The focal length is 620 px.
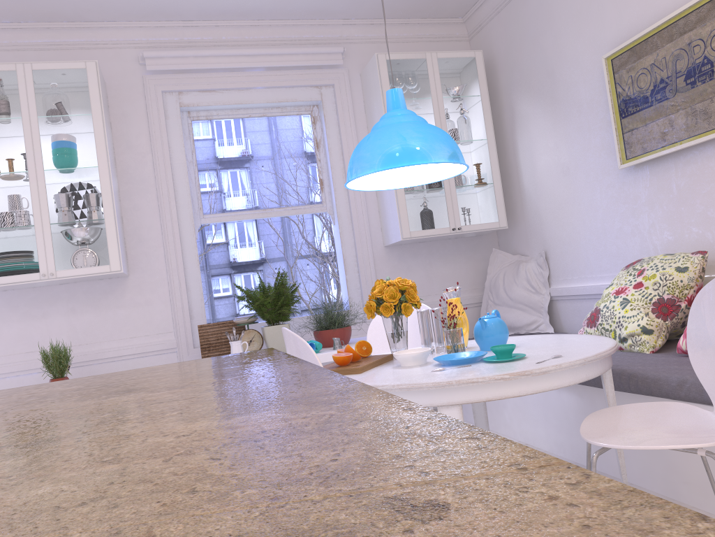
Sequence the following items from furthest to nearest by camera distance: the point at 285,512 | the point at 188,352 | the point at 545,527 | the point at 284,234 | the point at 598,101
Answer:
the point at 284,234, the point at 188,352, the point at 598,101, the point at 285,512, the point at 545,527

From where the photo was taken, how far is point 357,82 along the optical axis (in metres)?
4.64

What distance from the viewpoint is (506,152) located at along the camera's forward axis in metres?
4.59

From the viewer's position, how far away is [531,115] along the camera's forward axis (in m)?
4.23

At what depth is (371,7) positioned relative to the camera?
14.6 ft

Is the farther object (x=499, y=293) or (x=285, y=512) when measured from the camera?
(x=499, y=293)

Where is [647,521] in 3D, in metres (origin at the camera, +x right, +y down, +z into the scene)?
(0.10, 0.09, 0.21)

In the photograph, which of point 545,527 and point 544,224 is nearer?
point 545,527

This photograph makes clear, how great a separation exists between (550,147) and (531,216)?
0.53 meters

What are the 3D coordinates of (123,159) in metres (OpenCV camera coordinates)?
(-1.57, -0.73, 4.16)

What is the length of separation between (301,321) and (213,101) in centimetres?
168

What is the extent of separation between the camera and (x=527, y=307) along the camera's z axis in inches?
169

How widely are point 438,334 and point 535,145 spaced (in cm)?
216

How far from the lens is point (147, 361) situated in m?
4.11

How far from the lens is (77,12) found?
3956 mm

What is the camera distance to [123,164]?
4158 mm

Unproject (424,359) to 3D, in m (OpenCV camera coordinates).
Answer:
(0.25, 0.34, 2.31)

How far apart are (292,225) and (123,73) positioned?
379cm

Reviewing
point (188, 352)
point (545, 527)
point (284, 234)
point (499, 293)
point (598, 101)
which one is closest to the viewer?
point (545, 527)

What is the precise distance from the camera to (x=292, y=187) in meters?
4.60

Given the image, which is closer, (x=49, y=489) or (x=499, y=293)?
(x=49, y=489)

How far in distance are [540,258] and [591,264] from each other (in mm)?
507

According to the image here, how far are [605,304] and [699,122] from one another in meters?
0.94
